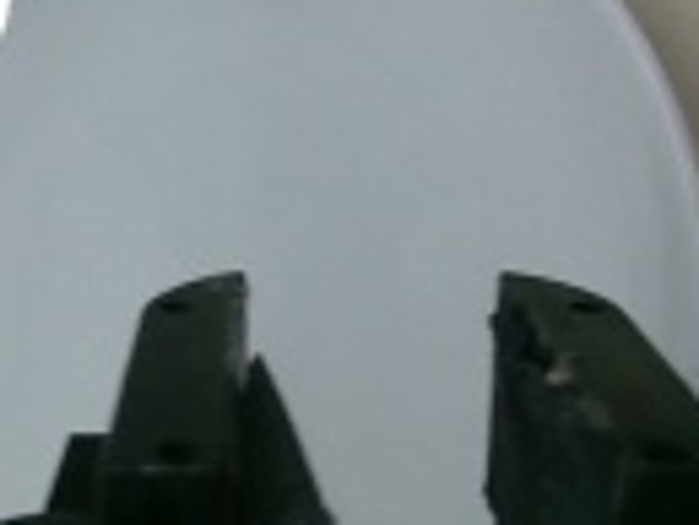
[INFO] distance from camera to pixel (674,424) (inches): 3
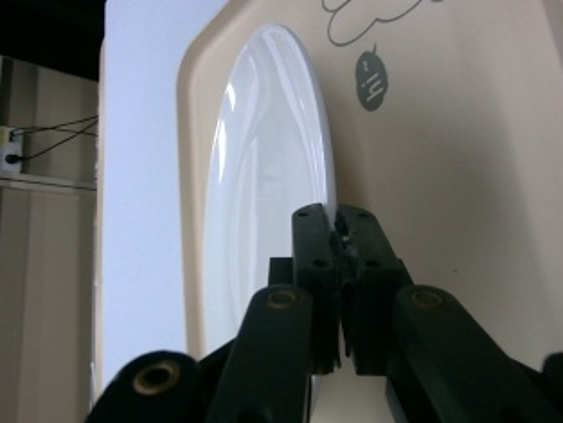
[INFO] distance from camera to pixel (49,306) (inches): 58
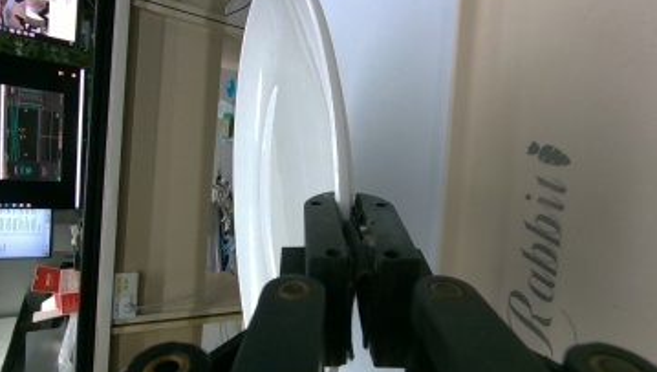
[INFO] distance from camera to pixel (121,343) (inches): 53
